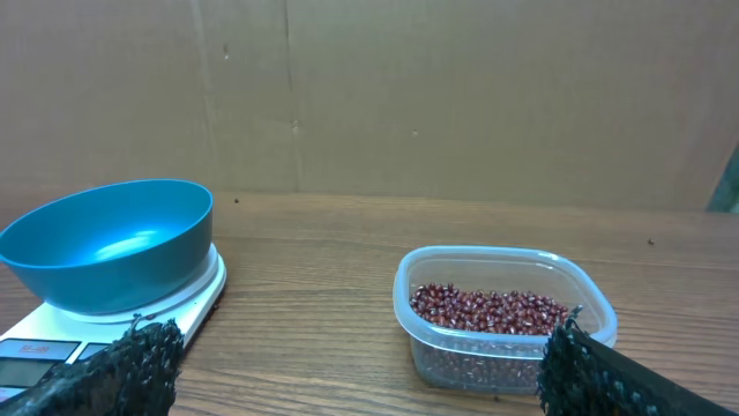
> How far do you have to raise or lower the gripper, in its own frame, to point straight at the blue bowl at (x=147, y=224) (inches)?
down: 4.7in
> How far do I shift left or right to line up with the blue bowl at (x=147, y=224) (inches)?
left: 9.7in
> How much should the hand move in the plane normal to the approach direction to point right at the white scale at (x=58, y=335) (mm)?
left: 261mm, then down: 158mm
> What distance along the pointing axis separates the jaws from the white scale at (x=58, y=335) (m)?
0.166m
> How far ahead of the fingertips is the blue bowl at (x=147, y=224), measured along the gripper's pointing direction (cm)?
29.5cm
